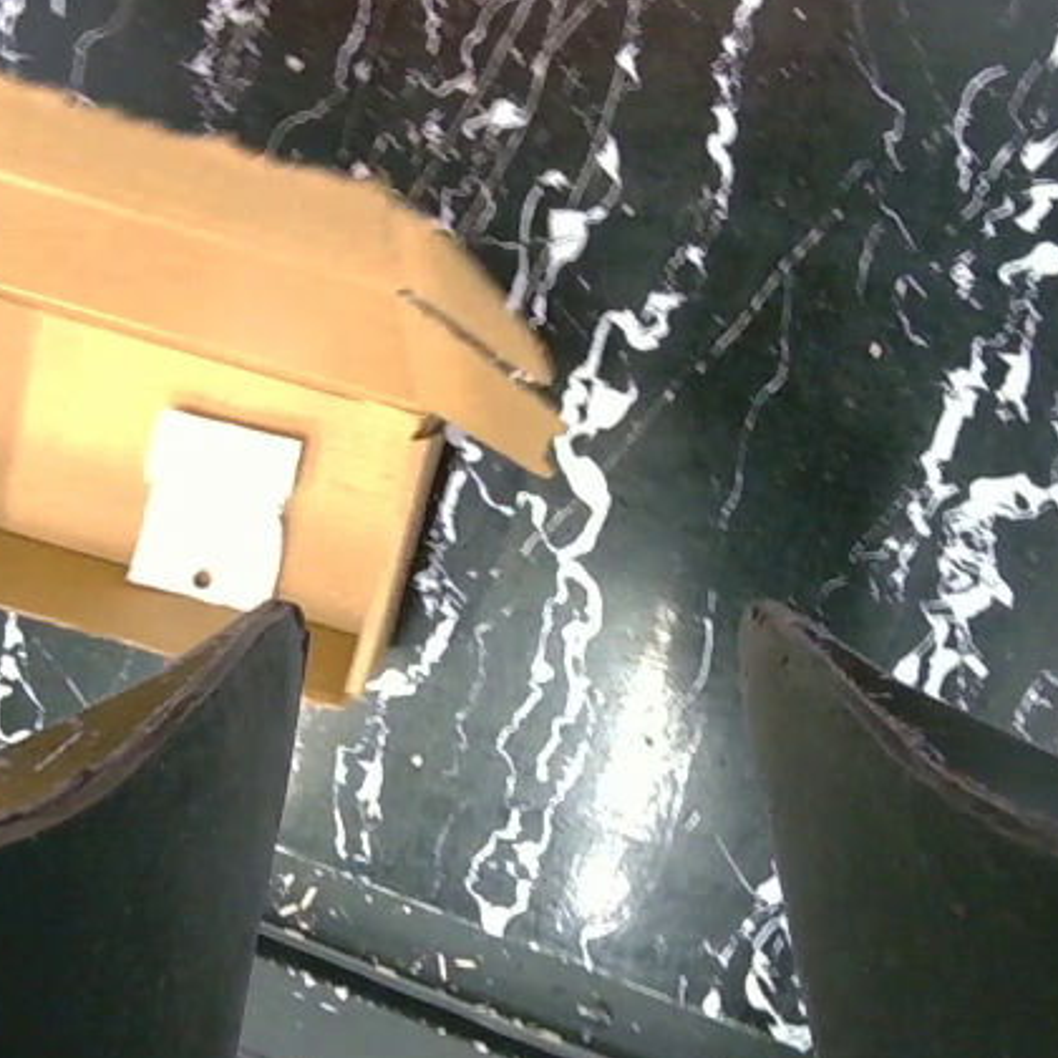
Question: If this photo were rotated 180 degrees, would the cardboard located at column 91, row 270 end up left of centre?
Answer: no

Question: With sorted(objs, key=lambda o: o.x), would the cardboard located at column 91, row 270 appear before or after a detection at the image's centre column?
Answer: before

